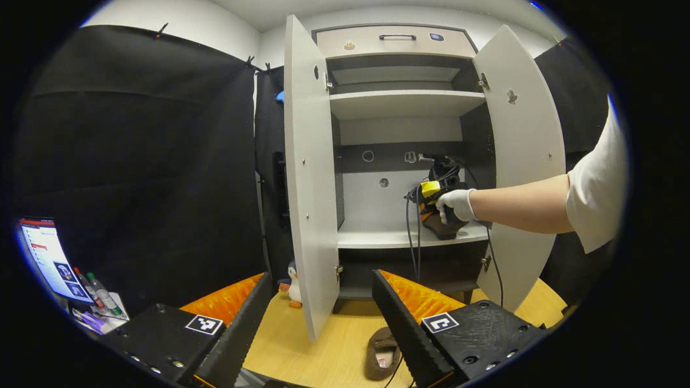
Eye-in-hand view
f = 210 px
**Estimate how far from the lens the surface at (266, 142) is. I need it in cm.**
Depth: 131.6cm.

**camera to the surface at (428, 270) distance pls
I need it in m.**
It's roughly 0.609m from the lens.

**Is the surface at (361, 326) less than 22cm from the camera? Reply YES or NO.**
NO

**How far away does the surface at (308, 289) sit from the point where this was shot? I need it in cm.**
Somewhere near 30.4cm.

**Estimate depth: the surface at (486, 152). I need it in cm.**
The camera is 50.4cm from the surface at (486, 152).

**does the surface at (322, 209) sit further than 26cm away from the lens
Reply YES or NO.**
YES

